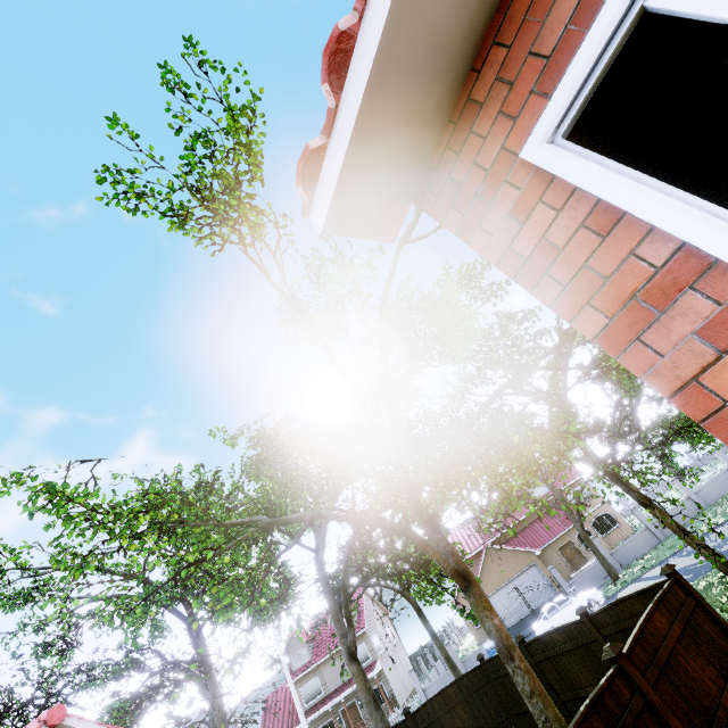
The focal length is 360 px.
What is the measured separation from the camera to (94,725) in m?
8.00

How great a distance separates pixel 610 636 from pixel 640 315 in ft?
39.4

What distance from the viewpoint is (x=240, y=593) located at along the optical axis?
559 cm

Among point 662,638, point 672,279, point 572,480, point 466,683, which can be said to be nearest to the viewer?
point 672,279

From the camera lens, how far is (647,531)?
1015 inches

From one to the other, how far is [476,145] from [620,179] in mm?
827

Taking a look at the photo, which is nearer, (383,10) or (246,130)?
(383,10)

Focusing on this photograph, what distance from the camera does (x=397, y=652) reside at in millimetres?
35312

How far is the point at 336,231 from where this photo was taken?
2.32 m

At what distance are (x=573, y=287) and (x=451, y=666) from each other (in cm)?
2976

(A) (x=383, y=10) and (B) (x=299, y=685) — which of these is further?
(B) (x=299, y=685)

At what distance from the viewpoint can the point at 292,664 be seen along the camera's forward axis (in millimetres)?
32750

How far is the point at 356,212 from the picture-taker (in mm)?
2293

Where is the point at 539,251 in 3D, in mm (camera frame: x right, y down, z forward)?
(878, -560, 1819)

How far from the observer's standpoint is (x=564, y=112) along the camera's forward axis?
1.66 metres

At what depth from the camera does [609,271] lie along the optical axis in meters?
1.59

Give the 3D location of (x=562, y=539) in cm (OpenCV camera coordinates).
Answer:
(1839, 1628, 3372)

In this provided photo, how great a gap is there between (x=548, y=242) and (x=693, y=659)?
9.61 metres

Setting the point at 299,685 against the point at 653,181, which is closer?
the point at 653,181

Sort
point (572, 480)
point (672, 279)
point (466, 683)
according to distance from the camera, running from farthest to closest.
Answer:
point (572, 480)
point (466, 683)
point (672, 279)

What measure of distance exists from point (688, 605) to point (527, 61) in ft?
35.5

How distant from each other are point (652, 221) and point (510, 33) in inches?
48.7

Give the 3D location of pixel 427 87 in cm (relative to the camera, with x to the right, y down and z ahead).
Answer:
(34, -150, 197)
